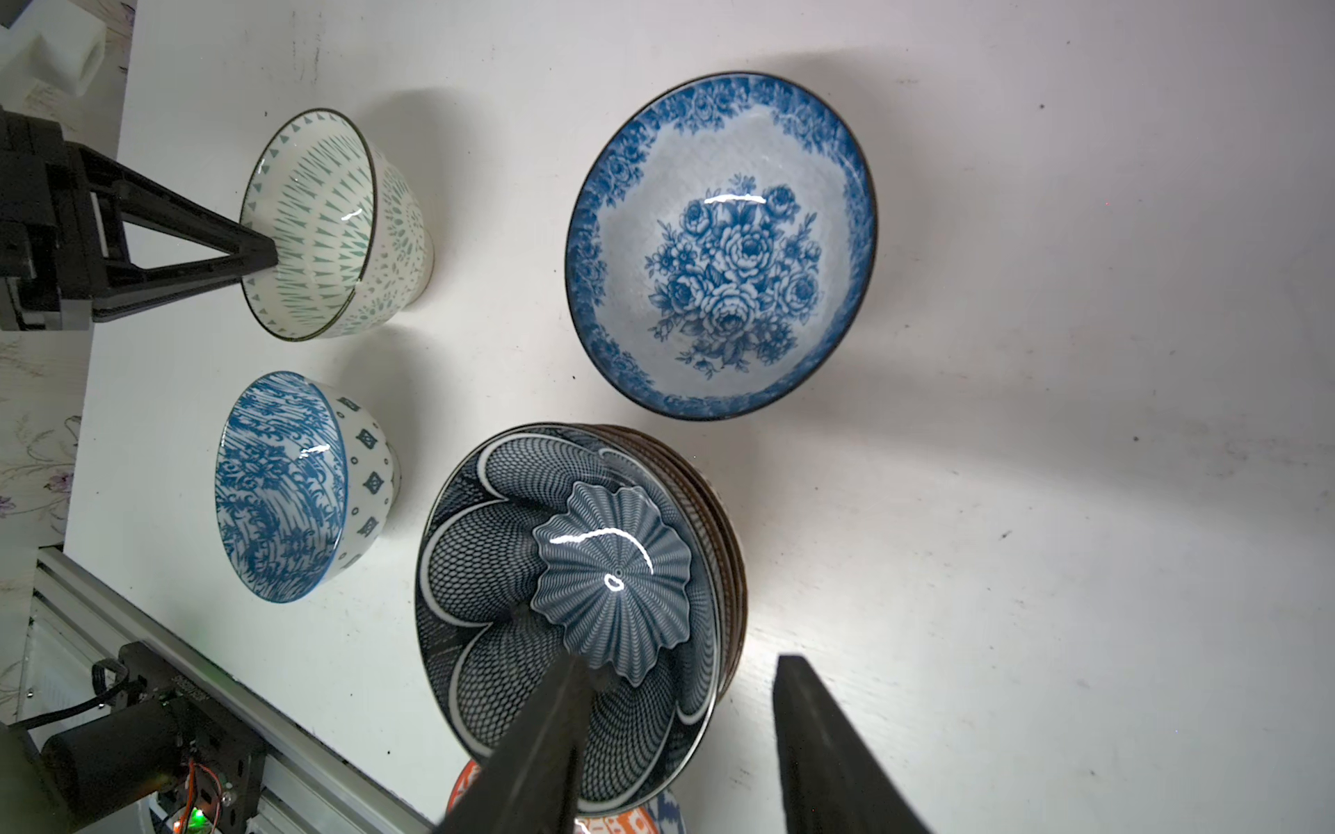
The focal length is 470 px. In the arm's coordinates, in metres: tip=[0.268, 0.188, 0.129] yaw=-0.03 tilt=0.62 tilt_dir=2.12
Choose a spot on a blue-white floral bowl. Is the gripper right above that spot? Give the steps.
Blue-white floral bowl: pixel (722, 244)
Spot straight below the gripper: (718, 622)
Error right in the image ≈ -0.021 m
Error up in the image ≈ 0.128 m
Image right, in the arm's axes = (cos(yaw), sin(yaw)) = (cos(-0.03), sin(-0.03)) = (1.000, -0.030)
Image up, in the arm's axes = (-sin(yaw), cos(yaw)) = (0.030, 1.000)
Move = error right * image right + error up * image up = -0.021 * (1.000, -0.030) + 0.128 * (0.030, 1.000) = (-0.017, 0.129) m
New position = tip + move = (0.268, 0.188) + (-0.017, 0.129) = (0.251, 0.317) m
Distance to move = sqrt((-0.017)^2 + 0.129^2) = 0.130 m
Lined up (within 0.02 m)? 0.130 >= 0.02, so no
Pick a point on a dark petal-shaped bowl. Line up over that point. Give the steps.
Dark petal-shaped bowl: pixel (577, 577)
Spot straight below the gripper: (718, 622)
Error right in the image ≈ -0.071 m
Error up in the image ≈ -0.006 m, after correcting for the viewing angle (in raw pixels, the point is above the landing spot)
Image right, in the arm's axes = (cos(yaw), sin(yaw)) = (cos(-0.03), sin(-0.03)) = (1.000, -0.030)
Image up, in the arm's axes = (-sin(yaw), cos(yaw)) = (0.030, 1.000)
Move = error right * image right + error up * image up = -0.071 * (1.000, -0.030) + (-0.006) * (0.030, 1.000) = (-0.071, -0.004) m
New position = tip + move = (0.268, 0.188) + (-0.071, -0.004) = (0.197, 0.184) m
Distance to move = sqrt((-0.071)^2 + (-0.004)^2) = 0.071 m
Already lined up (within 0.02 m)? 0.071 >= 0.02, so no
